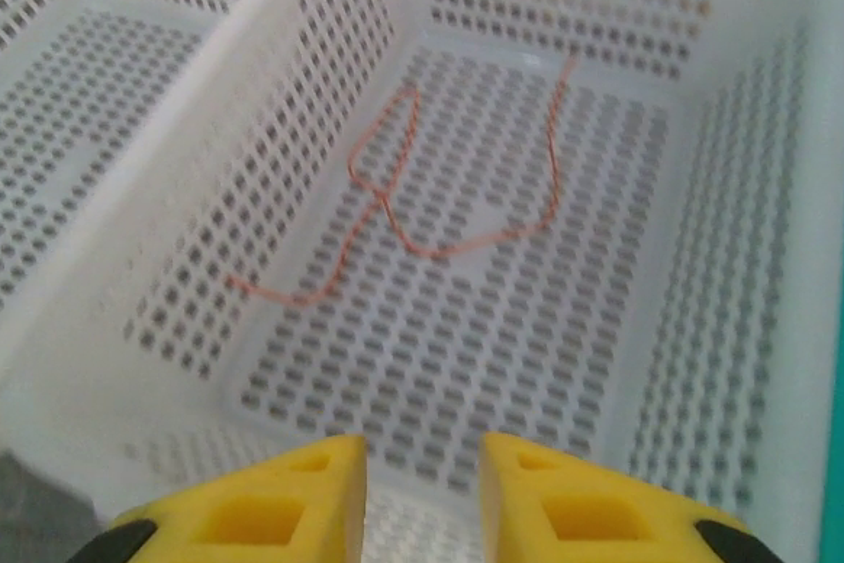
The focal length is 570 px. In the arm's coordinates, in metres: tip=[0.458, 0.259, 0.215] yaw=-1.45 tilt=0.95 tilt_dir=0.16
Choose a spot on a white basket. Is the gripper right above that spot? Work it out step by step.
White basket: pixel (653, 337)
Spot straight below the gripper: (446, 515)
Gap right in the image ≈ 0.104 m
Gap up in the image ≈ 0.079 m
Image right, in the arm's axes = (cos(yaw), sin(yaw)) = (cos(-1.45), sin(-1.45)) = (0.121, -0.993)
Image up, in the arm's axes = (-sin(yaw), cos(yaw)) = (0.993, 0.121)
Move = gap right · image right + gap up · image up = 0.104 · (0.121, -0.993) + 0.079 · (0.993, 0.121) = (0.091, -0.094) m
Goal = tip + move = (0.458, 0.259) + (0.091, -0.094) = (0.549, 0.165) m
Distance to move = √(0.091² + (-0.094)²) = 0.131 m
Lined up (within 0.02 m)? 0.131 ≥ 0.02, so no
